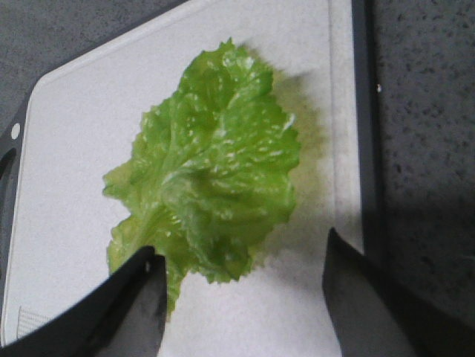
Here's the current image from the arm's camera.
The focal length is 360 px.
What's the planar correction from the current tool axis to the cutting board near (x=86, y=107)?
left by 11.6 cm / up by 1.8 cm
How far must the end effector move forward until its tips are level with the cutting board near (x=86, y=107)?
17.5 cm
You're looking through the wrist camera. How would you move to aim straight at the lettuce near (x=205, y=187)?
left by 1.6 cm / up by 0.9 cm
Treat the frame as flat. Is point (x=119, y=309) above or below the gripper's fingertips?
below
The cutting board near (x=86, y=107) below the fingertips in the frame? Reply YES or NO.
NO
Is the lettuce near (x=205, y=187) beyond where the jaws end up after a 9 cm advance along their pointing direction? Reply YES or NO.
NO
